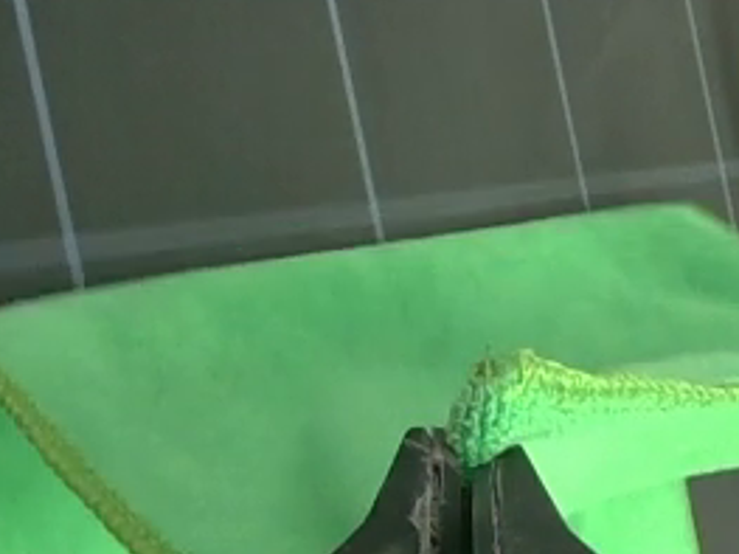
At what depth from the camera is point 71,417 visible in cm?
23.5

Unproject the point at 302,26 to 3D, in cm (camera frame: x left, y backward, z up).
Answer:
(2.0, -35.4, 7.8)

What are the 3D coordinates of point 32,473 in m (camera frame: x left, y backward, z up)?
(0.079, -0.269, -0.047)

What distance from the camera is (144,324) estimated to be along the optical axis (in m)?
0.280

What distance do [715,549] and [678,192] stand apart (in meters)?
0.154

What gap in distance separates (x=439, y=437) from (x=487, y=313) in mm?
198

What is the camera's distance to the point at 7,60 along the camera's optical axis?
29.2cm

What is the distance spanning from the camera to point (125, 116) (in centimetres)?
31.0

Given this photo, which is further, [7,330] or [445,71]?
[445,71]

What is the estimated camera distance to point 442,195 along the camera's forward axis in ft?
1.249

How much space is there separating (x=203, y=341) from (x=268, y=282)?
0.039 meters

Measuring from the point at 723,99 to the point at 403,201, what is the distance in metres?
0.217

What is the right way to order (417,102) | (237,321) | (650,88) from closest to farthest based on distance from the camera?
(237,321) → (417,102) → (650,88)

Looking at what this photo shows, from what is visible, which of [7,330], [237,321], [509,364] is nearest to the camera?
[509,364]

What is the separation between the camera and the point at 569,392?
0.143 meters

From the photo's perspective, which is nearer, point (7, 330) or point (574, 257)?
point (7, 330)

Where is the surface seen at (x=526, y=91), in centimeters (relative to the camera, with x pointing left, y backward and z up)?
(-6.0, -41.8, 7.0)

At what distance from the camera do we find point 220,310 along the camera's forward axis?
0.975ft

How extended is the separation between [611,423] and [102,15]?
0.681 feet

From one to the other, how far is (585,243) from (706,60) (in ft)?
0.530

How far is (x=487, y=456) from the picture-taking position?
0.431 ft

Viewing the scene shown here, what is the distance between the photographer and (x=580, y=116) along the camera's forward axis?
43.8cm
